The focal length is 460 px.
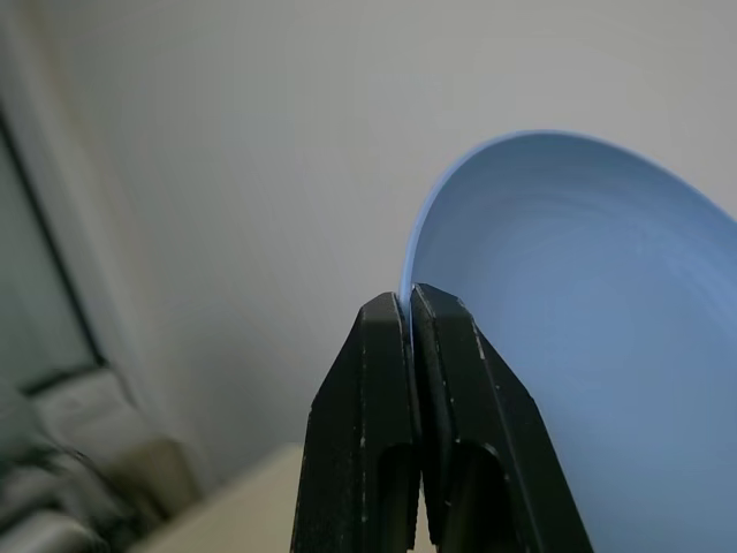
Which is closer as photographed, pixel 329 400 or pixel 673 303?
pixel 329 400

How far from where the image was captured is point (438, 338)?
75 mm

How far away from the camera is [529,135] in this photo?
0.145 meters

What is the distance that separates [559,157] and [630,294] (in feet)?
0.187

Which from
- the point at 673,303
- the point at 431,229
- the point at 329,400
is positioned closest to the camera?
the point at 329,400

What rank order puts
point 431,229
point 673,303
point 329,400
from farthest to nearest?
point 673,303 > point 431,229 > point 329,400

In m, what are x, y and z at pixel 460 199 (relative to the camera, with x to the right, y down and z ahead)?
(0.028, -0.022, 0.132)

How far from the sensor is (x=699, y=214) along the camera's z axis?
0.172 m

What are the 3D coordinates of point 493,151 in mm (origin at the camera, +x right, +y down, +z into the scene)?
(39, -38, 136)

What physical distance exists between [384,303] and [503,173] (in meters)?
0.078

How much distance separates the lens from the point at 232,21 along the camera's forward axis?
0.788 meters

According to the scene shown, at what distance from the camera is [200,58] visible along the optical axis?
2.759 feet

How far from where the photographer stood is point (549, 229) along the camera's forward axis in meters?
0.156

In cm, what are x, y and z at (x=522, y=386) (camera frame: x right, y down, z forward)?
(2.4, 1.6, 6.7)

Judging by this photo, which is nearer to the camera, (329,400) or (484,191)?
(329,400)

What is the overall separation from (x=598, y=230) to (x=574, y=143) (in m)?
0.034

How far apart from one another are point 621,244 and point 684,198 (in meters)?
0.032

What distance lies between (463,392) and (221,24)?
0.909m

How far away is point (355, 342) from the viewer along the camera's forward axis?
7.5cm

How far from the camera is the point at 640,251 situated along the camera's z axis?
170 mm

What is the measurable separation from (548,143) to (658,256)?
66 millimetres

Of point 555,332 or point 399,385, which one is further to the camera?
point 555,332

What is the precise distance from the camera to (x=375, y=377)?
0.221ft
